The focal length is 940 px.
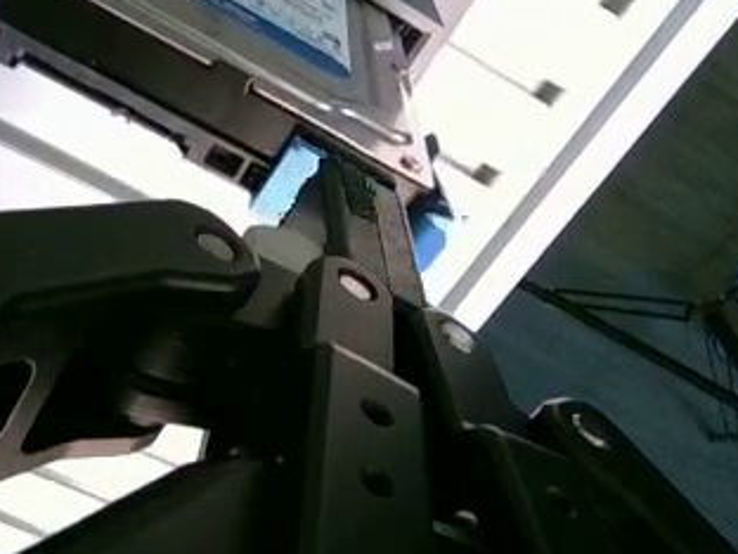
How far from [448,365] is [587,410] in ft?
0.070

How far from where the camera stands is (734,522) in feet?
5.471

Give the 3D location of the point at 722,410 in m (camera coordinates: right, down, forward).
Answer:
(0.558, 0.213, 1.542)

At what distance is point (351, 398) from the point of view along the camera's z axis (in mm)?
97

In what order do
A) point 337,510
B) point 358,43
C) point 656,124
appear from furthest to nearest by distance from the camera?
point 656,124 → point 358,43 → point 337,510

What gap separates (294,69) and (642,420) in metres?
1.435

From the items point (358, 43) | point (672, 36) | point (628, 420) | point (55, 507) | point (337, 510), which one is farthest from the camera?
point (628, 420)

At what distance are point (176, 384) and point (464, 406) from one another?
0.115 ft

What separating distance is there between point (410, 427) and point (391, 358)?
17mm

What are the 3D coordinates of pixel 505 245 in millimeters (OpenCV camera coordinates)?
(55, -13, 395)

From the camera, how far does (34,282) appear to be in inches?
3.68

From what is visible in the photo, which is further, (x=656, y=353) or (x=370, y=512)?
(x=656, y=353)

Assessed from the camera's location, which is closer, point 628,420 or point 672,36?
point 672,36

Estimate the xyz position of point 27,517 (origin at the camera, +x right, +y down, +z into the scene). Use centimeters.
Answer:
(-17.4, 12.3, 46.3)

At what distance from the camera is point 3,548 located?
1.546 ft

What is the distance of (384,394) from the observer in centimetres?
10.2

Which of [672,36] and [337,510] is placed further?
[672,36]

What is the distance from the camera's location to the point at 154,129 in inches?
7.72

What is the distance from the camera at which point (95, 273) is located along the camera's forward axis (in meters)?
0.100

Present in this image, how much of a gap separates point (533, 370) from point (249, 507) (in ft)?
4.672

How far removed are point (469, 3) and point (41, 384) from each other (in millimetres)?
269

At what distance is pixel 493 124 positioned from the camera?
1.203 ft

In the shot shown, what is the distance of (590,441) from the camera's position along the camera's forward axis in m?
0.121
